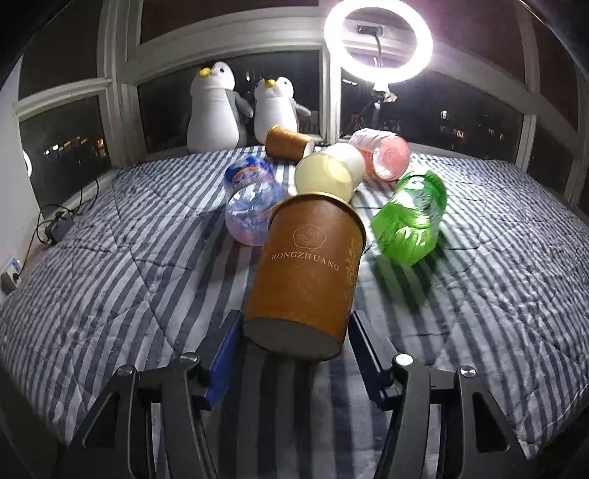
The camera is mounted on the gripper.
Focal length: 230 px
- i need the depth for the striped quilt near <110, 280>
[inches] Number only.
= 7.2
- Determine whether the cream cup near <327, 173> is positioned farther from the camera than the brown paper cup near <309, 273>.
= Yes.
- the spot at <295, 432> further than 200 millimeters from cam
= No.
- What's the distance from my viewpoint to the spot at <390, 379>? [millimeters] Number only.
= 64
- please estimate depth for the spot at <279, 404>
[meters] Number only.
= 0.109
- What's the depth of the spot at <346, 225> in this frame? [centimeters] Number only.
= 12.7
